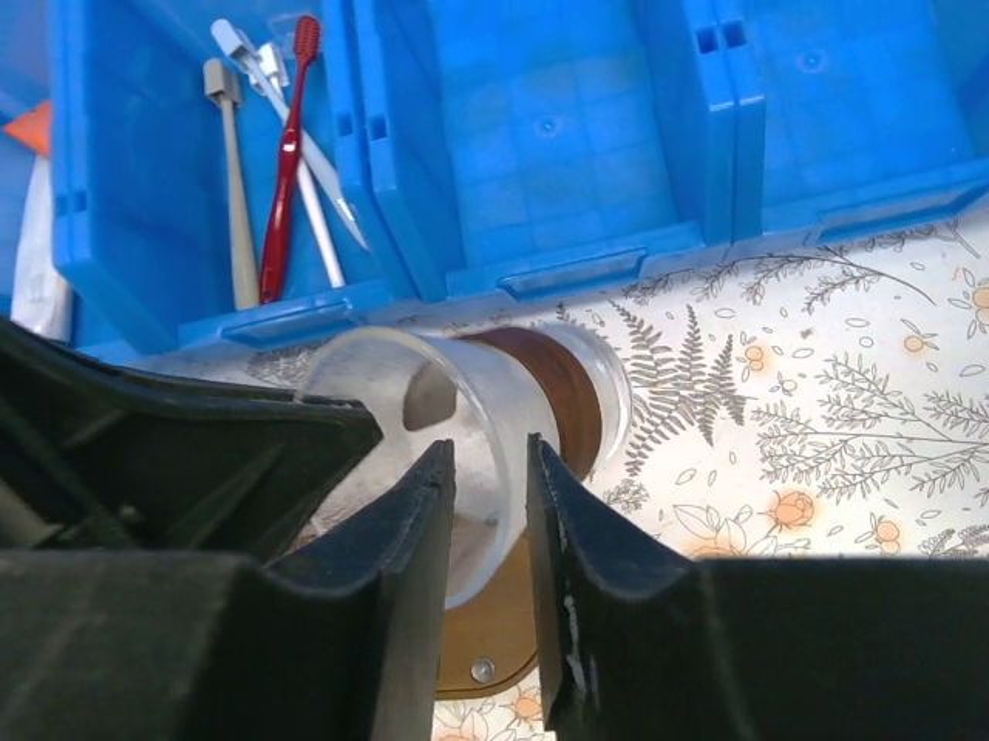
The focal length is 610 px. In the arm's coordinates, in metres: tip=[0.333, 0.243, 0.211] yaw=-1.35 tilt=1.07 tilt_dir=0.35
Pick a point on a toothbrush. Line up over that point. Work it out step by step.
Toothbrush: at (235, 45)
Going straight down, the gripper lands at: (504, 458)
Offset right in the image ≈ -0.201 m
Offset up in the image ≈ 0.265 m
Image right, in the arm's axes = (cos(yaw), sin(yaw)) = (cos(-1.35), sin(-1.35)) = (0.219, -0.976)
Image up, in the arm's axes = (-sin(yaw), cos(yaw)) = (0.976, 0.219)
Move = offset right × image right + offset up × image up = -0.201 × (0.219, -0.976) + 0.265 × (0.976, 0.219) = (0.215, 0.254) m
New position = tip + move = (0.333, 0.243) + (0.215, 0.254) = (0.548, 0.497) m
Length of the move = √(0.215² + 0.254²) = 0.333 m
Lined up before the move (within 0.02 m)? 0.333 ≥ 0.02, so no
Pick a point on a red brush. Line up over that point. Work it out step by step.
Red brush: at (306, 30)
Going straight down, the gripper lands at: (504, 458)
Offset right in the image ≈ -0.153 m
Offset up in the image ≈ 0.271 m
Image right, in the arm's axes = (cos(yaw), sin(yaw)) = (cos(-1.35), sin(-1.35)) = (0.219, -0.976)
Image up, in the arm's axes = (-sin(yaw), cos(yaw)) = (0.976, 0.219)
Move = offset right × image right + offset up × image up = -0.153 × (0.219, -0.976) + 0.271 × (0.976, 0.219) = (0.231, 0.209) m
New position = tip + move = (0.333, 0.243) + (0.231, 0.209) = (0.564, 0.452) m
Length of the move = √(0.231² + 0.209²) = 0.312 m
Lined up before the move (within 0.02 m)? 0.312 ≥ 0.02, so no
